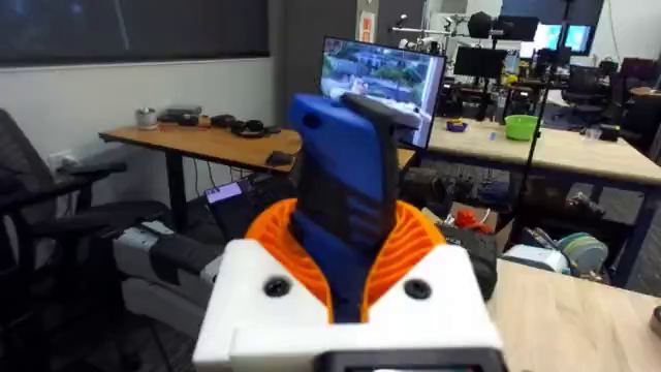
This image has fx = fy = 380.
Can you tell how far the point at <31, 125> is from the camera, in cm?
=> 191.2 cm
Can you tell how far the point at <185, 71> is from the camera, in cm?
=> 268.3 cm
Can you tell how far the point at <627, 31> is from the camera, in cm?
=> 622.1 cm
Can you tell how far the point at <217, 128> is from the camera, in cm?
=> 223.3 cm
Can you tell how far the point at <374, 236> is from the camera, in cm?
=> 15.7 cm
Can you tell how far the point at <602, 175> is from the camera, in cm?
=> 183.3 cm
